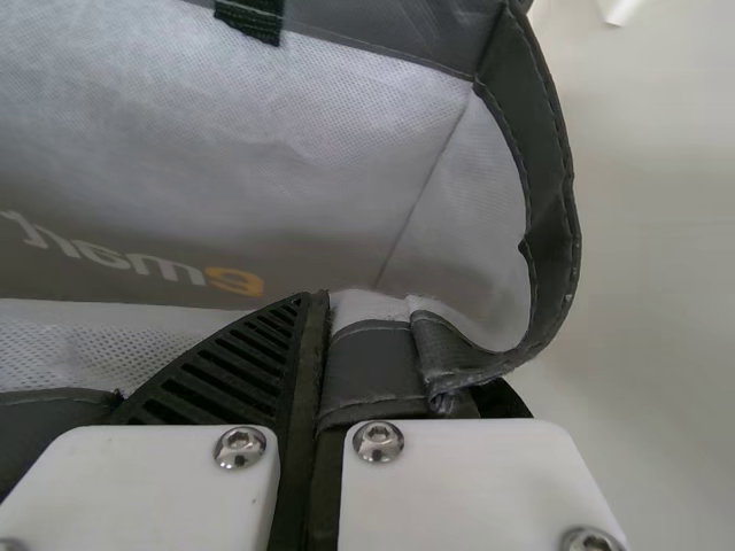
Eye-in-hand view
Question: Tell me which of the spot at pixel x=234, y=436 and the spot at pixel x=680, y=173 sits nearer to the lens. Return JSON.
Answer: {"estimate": "spot at pixel x=234, y=436"}

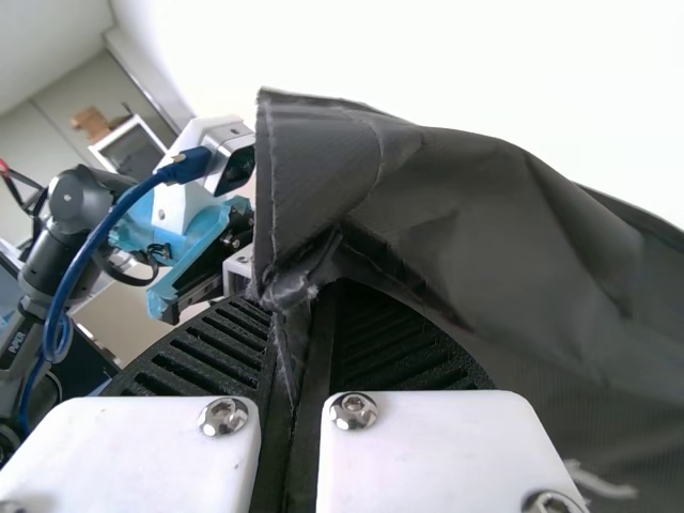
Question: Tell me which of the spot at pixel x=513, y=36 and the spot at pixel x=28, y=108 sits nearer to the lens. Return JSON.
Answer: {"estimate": "spot at pixel x=513, y=36"}

